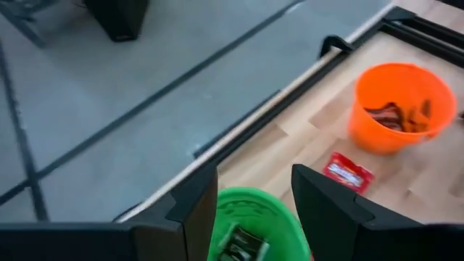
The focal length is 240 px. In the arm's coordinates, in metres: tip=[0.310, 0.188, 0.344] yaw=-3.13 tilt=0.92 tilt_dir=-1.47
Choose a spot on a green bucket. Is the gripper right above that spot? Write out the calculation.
Green bucket: pixel (250, 207)
Where the gripper would land: (266, 251)
Error right in the picture ≈ -0.019 m
Error up in the picture ≈ 0.055 m
Picture right, in the arm's axes = (cos(yaw), sin(yaw)) = (cos(-3.13), sin(-3.13)) = (-1.000, -0.012)
Picture up, in the arm's axes = (-sin(yaw), cos(yaw)) = (0.012, -1.000)
Move = error right × picture right + error up × picture up = -0.019 × (-1.000, -0.012) + 0.055 × (0.012, -1.000) = (0.020, -0.055) m
New position = tip + move = (0.310, 0.188) + (0.020, -0.055) = (0.330, 0.133) m
Distance to move = √(0.020² + (-0.055)²) = 0.059 m
Lined up (within 0.02 m)? 0.059 ≥ 0.02, so no
